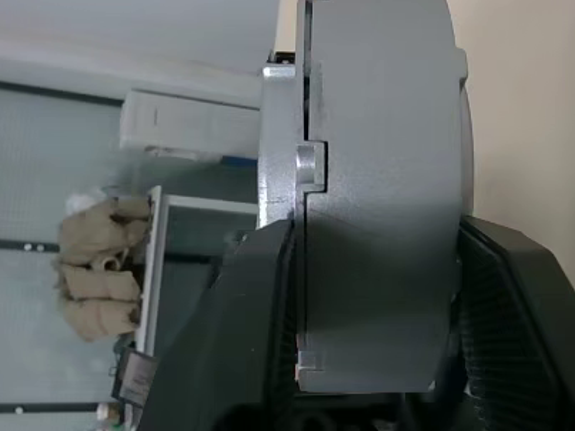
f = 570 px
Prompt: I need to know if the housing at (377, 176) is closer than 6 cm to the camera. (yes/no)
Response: No

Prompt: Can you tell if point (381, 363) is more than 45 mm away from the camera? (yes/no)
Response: Yes

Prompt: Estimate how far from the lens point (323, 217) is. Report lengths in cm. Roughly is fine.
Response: Approx. 9 cm

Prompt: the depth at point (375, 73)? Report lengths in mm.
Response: Approx. 95 mm

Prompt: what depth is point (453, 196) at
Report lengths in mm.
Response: Approx. 90 mm

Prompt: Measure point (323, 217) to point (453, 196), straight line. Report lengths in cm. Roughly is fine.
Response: Approx. 2 cm

